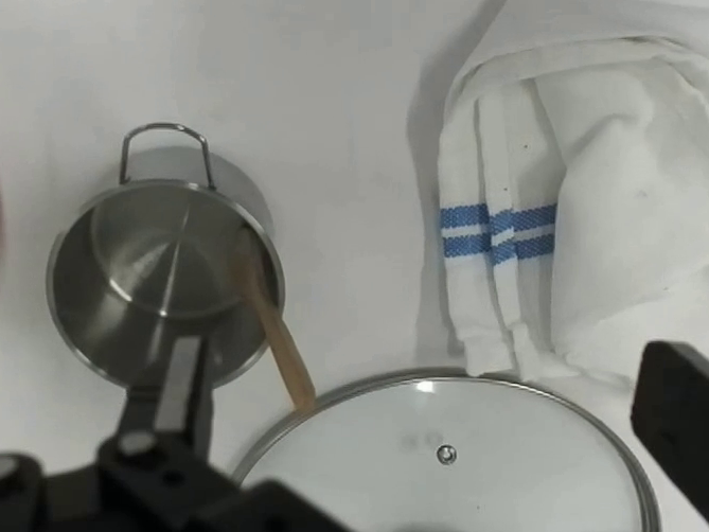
Give me the range from the camera to the surface at (312, 233). Answer: 36.9 centimetres
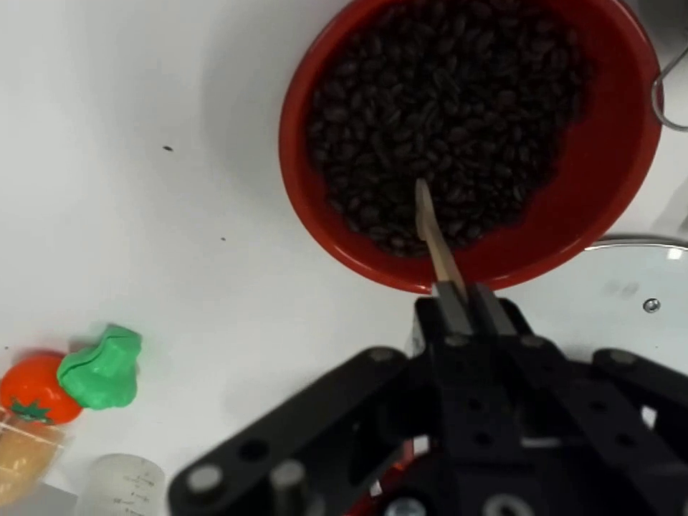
Give me the range from the camera to the surface at (573, 388). Answer: 10.3 centimetres
